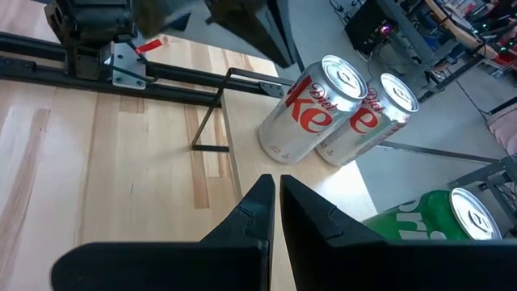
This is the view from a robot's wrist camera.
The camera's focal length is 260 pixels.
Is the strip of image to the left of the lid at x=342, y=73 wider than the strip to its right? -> yes
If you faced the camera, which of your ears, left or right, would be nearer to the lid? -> left
